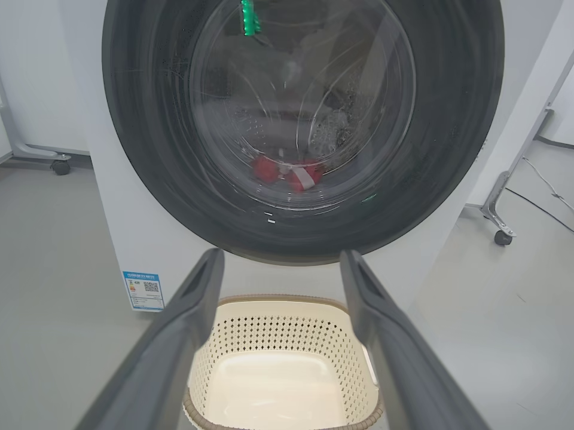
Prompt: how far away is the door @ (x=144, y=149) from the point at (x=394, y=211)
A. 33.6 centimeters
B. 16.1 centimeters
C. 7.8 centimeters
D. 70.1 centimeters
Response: A

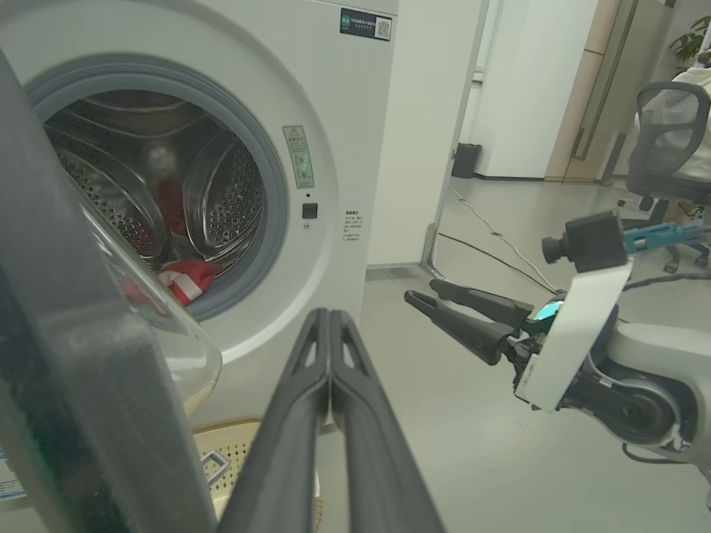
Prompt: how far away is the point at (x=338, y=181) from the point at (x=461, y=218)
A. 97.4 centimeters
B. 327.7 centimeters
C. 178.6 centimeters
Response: C

